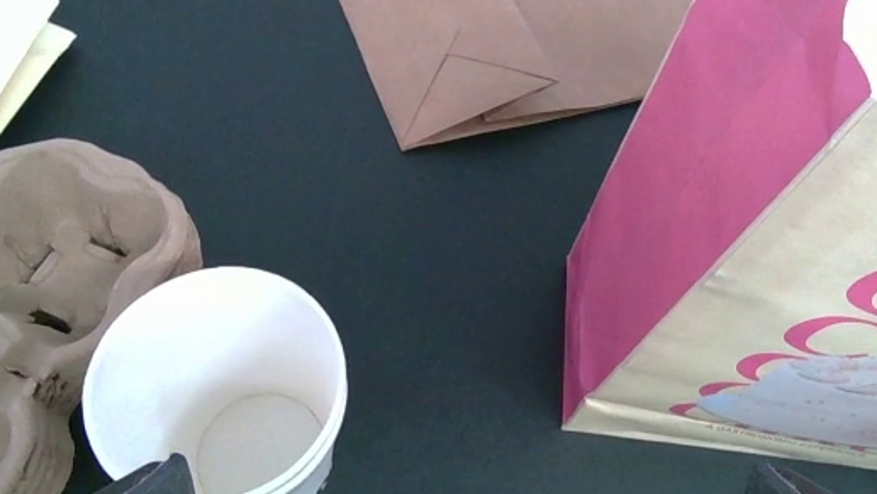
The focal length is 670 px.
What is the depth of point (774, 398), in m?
0.267
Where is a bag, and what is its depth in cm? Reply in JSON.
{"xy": [787, 267], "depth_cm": 18.3}
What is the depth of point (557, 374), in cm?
38.1
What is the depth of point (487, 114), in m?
0.455
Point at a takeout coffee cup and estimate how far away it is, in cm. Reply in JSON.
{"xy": [217, 370], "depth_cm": 29.9}
